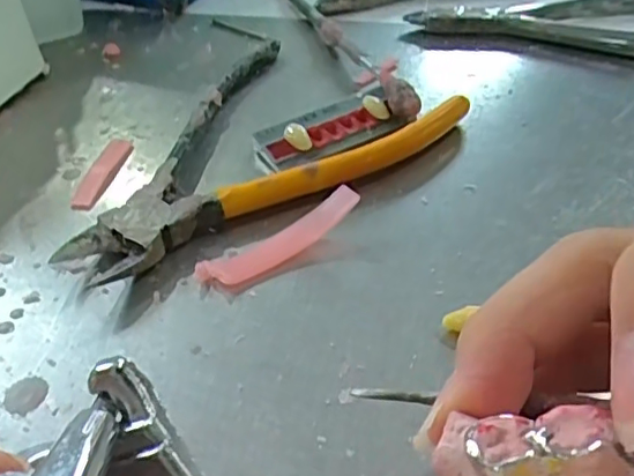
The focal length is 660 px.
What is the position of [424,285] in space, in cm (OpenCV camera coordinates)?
(3.1, 1.4, 19.3)

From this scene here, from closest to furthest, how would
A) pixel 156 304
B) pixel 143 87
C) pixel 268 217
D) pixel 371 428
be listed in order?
pixel 371 428 < pixel 156 304 < pixel 268 217 < pixel 143 87

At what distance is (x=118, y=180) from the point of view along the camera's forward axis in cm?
23.5

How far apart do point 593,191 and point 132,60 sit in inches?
8.09

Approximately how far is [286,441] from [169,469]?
0.160ft

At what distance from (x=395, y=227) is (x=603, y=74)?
13.6 centimetres

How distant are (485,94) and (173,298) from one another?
153mm

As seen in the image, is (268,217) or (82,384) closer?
(82,384)

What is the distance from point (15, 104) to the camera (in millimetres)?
279

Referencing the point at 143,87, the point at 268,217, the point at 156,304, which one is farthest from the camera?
the point at 143,87

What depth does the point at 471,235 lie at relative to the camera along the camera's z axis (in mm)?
209

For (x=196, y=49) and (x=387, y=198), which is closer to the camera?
(x=387, y=198)

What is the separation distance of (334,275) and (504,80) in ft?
0.431

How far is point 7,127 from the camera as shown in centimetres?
26.7

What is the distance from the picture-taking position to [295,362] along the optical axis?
175mm

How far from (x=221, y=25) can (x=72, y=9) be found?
0.236 ft

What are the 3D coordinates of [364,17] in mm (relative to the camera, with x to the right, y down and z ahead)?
(23, -109, 329)

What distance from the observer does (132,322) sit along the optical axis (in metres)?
0.188

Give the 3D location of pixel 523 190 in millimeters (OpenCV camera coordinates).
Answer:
(70, -16, 226)

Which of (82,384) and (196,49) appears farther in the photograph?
(196,49)

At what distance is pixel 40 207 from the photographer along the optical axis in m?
0.227

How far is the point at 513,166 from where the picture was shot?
23.5 cm

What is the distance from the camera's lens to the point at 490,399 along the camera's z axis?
0.113 meters
